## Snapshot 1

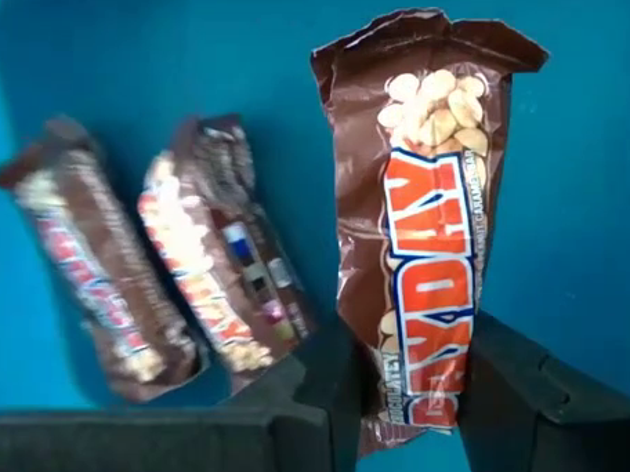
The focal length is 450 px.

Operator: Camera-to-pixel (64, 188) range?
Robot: 15.5 cm.
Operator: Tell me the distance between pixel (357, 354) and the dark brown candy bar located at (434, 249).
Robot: 2.4 cm.
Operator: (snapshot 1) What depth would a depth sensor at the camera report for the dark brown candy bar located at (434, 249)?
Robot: 7.0 cm.
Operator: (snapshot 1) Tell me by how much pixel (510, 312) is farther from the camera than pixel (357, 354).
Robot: 7.1 cm.
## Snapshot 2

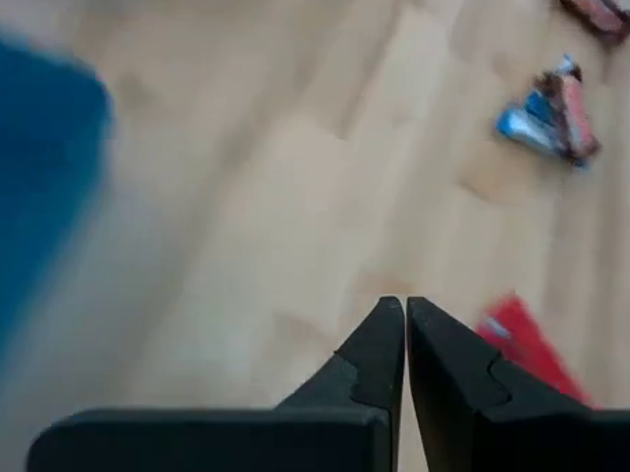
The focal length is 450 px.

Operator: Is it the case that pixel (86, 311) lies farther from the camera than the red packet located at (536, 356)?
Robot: No.
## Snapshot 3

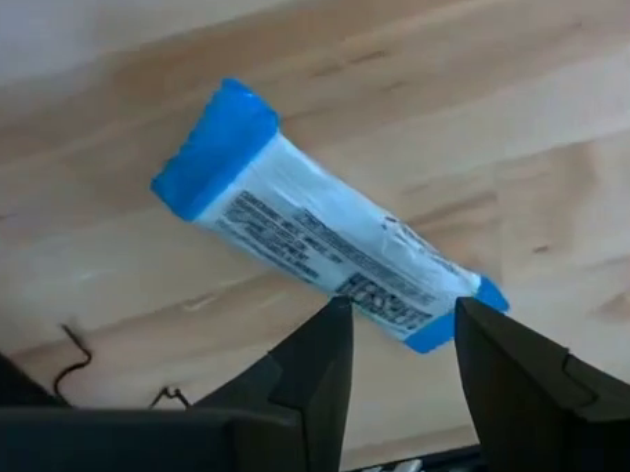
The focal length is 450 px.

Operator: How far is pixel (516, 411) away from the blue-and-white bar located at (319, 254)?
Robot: 5.5 cm.
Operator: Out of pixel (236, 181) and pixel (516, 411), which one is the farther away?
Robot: Pixel (236, 181).
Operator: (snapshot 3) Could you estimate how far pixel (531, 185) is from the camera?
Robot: 11.2 cm.
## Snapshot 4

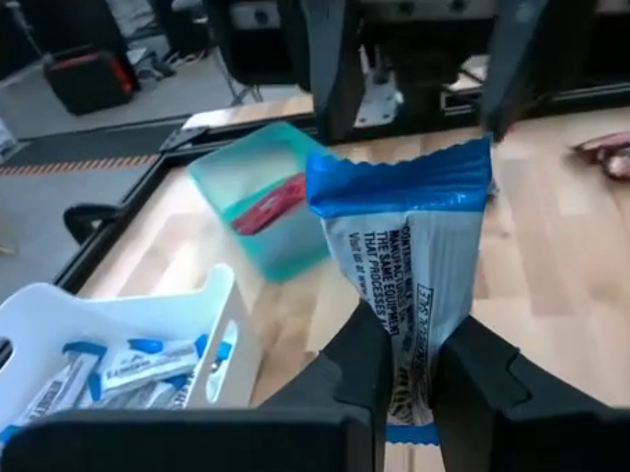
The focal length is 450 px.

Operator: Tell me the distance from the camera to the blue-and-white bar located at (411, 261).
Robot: 7.9 cm.
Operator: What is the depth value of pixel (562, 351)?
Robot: 28.9 cm.
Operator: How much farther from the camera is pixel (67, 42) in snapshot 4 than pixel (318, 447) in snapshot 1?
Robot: 377.7 cm.
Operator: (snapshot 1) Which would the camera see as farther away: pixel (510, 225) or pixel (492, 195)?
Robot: Pixel (510, 225).
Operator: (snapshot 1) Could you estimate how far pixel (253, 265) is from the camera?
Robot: 14.0 cm.
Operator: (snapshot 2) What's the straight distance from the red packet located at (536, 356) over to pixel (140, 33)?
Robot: 33.3 cm.
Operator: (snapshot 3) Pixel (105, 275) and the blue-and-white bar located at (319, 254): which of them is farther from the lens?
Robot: Pixel (105, 275).
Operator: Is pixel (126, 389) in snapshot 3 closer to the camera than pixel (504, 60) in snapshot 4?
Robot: No.
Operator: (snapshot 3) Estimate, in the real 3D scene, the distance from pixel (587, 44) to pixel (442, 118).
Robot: 3.4 cm.
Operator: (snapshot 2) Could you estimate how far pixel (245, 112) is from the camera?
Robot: 29.7 cm.
